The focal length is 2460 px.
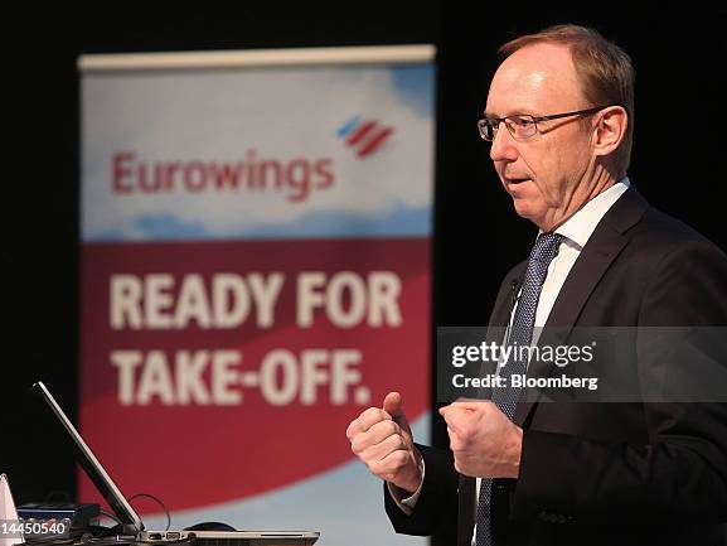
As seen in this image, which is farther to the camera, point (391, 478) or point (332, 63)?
point (332, 63)

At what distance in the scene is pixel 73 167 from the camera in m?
9.74

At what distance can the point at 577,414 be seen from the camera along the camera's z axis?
3833 mm

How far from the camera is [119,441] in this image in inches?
374

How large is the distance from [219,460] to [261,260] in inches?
30.7

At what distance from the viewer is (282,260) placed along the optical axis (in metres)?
9.37

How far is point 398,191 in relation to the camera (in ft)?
30.1

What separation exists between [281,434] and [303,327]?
42cm

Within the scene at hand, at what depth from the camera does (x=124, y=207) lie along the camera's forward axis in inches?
378

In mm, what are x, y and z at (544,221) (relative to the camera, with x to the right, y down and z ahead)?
(318, -90, 4312)

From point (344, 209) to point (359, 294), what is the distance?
0.34 metres

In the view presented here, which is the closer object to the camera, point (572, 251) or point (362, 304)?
point (572, 251)

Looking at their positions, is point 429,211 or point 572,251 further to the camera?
point 429,211

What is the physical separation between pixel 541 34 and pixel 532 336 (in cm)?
57

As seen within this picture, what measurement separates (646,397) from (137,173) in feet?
19.8

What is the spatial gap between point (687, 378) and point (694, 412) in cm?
6

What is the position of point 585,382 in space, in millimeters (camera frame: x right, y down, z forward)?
(347, 171, 3849)

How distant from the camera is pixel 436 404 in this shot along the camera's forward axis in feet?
29.5

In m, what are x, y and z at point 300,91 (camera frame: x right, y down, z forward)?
(-0.24, -0.69, 9.35)

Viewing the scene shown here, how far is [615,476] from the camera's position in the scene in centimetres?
355

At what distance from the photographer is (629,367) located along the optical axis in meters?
3.81
